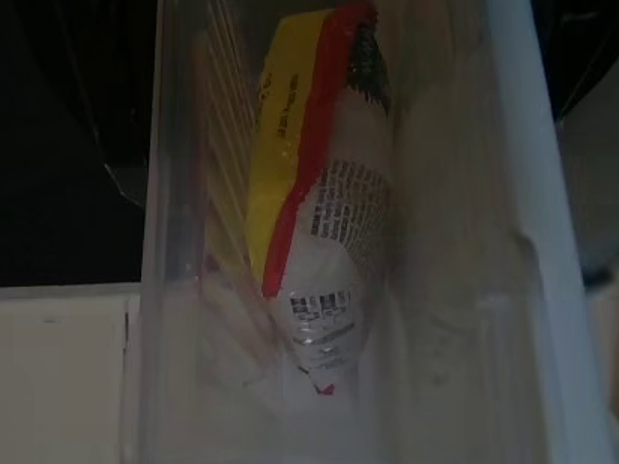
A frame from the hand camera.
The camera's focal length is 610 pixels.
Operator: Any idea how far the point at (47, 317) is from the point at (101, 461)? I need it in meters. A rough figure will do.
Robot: 0.11 meters
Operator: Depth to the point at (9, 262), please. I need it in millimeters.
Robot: 414 millimeters
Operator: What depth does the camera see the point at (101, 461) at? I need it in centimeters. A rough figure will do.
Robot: 39 centimeters
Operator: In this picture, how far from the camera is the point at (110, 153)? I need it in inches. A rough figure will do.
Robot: 3 inches
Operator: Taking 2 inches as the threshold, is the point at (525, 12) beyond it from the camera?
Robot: yes
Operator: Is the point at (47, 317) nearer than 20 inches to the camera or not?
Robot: yes
